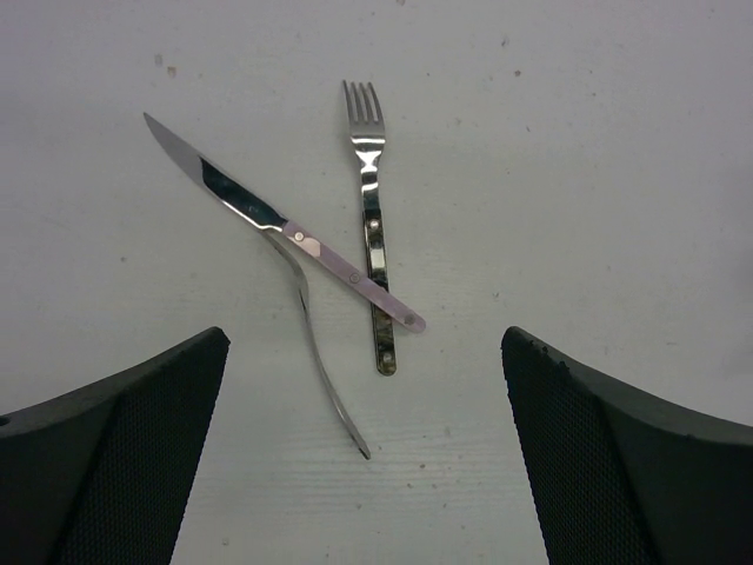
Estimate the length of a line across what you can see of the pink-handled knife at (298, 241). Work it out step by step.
True size ≈ 22.0 cm
Endpoints: (154, 136), (421, 331)
Size in the image = √((421 − 154)² + (331 − 136)²) = 331 px
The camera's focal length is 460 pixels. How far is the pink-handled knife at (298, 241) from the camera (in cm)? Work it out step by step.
Depth = focal length × true size / size in the image = 460 × 22.0 / 331 = 30.6 cm
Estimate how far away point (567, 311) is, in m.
0.35
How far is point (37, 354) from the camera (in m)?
0.27
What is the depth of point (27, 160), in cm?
28.3
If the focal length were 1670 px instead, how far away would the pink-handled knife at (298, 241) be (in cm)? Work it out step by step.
Depth = focal length × true size / size in the image = 1670 × 22.0 / 331 = 111.0 cm
